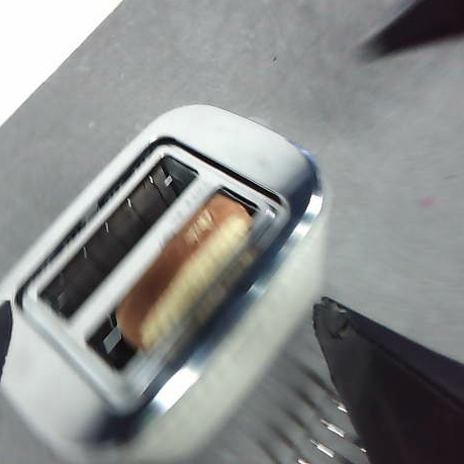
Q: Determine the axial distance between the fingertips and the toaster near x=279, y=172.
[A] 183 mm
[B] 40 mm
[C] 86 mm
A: A
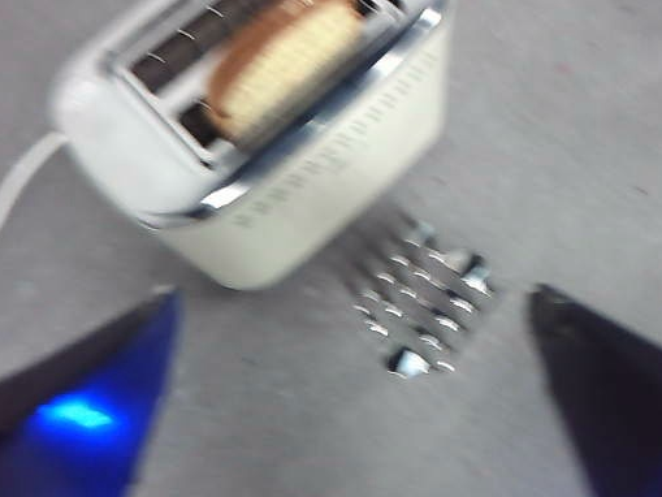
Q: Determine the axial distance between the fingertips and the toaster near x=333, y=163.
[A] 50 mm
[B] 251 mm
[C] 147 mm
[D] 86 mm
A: B
